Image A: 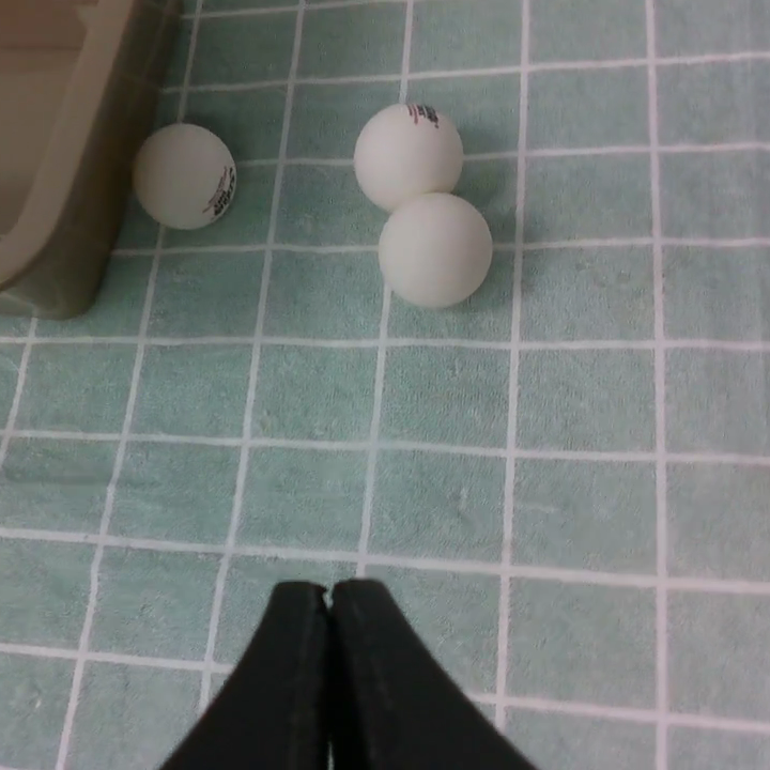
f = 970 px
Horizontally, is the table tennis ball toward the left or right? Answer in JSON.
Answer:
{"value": "left"}
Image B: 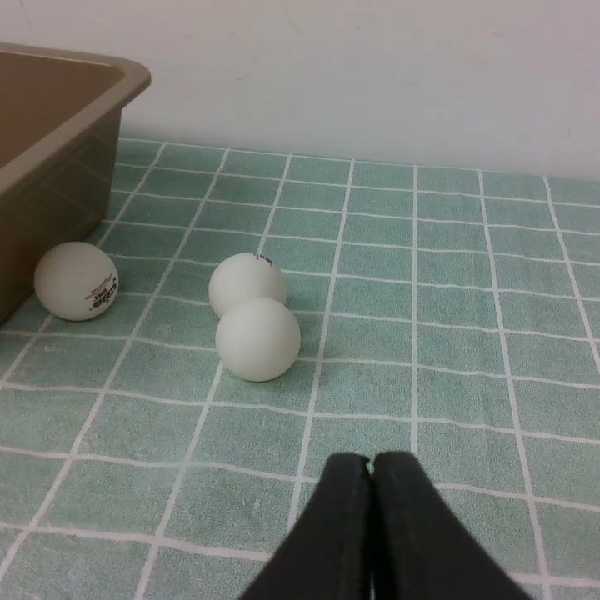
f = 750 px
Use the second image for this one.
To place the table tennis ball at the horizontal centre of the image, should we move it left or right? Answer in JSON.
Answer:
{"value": "right"}
